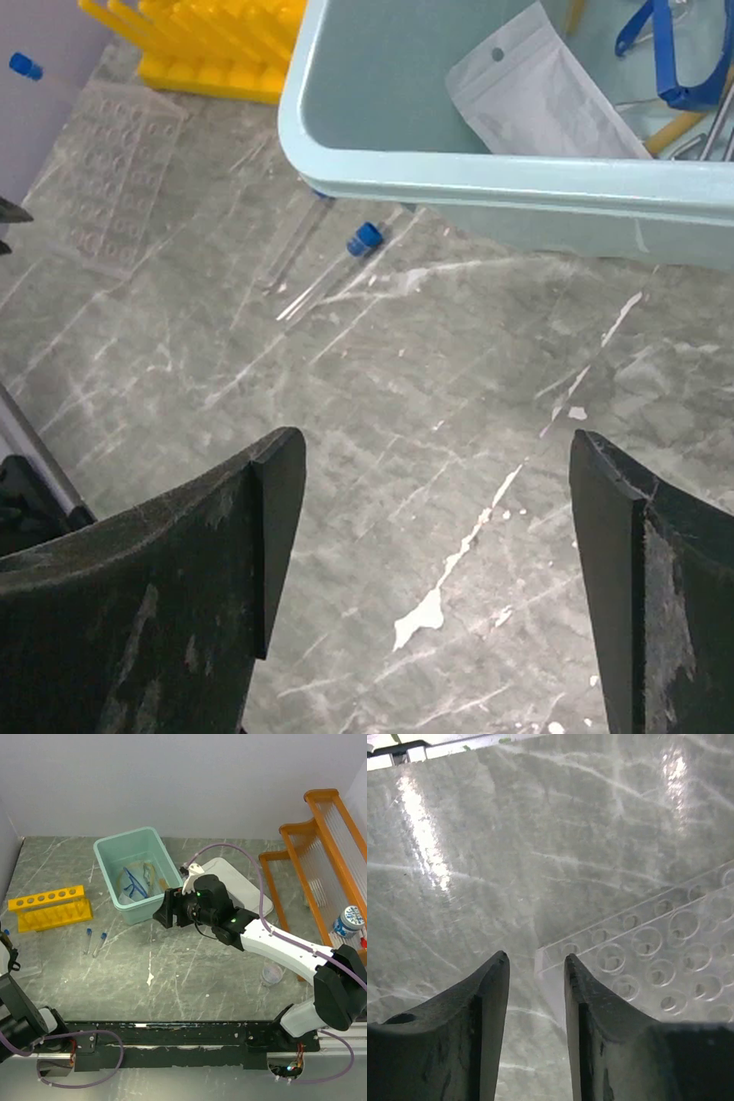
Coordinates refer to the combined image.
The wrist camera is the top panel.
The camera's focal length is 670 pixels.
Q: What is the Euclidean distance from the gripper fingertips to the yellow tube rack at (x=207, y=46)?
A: I'd put it at 416 mm.
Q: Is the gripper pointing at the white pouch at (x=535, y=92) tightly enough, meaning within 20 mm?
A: no
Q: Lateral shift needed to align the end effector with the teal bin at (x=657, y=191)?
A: 55 mm right, approximately.
